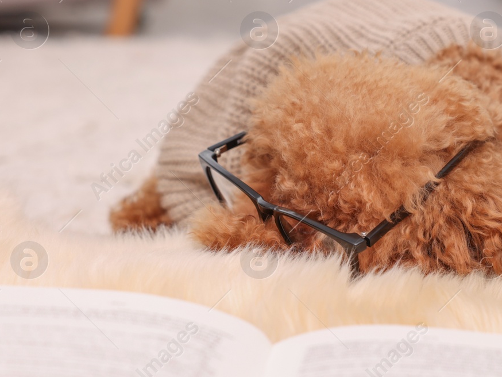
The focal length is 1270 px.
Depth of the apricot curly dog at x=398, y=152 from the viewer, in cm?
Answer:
approx. 73.9 cm
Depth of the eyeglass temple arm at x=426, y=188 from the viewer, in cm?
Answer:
approx. 74.4 cm
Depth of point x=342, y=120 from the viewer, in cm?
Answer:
approx. 73.8 cm
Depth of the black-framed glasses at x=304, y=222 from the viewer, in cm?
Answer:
approx. 74.2 cm
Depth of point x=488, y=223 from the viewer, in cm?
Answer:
approx. 73.9 cm
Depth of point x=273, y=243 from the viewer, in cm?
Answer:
approx. 76.5 cm
